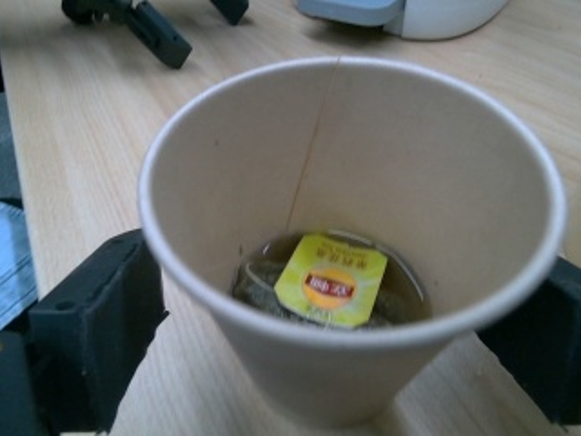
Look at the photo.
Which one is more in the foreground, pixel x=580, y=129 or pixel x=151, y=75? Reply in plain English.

I'd say pixel x=580, y=129.

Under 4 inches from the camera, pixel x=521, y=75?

No.

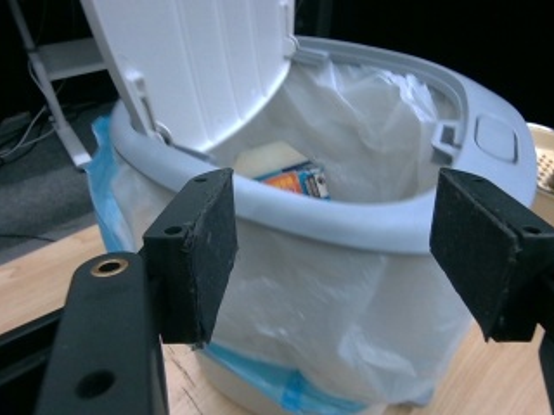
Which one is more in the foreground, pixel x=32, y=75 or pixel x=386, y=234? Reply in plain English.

I'd say pixel x=386, y=234.

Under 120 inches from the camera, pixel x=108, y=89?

Yes.

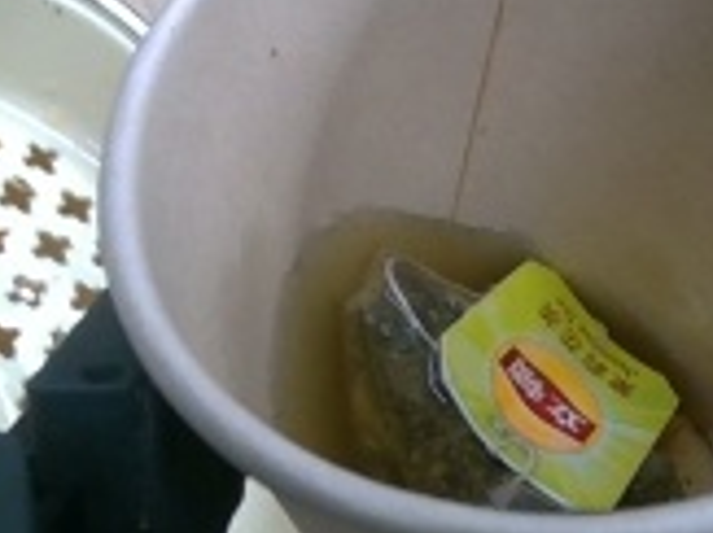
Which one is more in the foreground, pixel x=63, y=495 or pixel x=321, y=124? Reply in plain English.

I'd say pixel x=63, y=495.

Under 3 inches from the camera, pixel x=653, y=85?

No.

